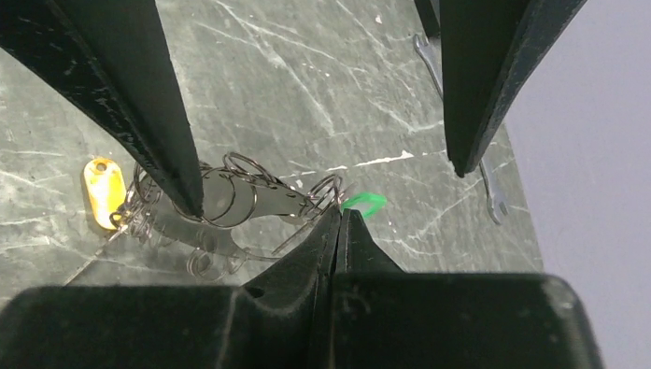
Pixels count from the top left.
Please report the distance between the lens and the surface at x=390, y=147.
Roughly 18.4 in.
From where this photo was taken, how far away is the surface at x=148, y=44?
Roughly 4.3 in.
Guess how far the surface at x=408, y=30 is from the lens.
Roughly 21.2 in.
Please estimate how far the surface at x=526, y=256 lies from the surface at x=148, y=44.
Roughly 25.4 in.
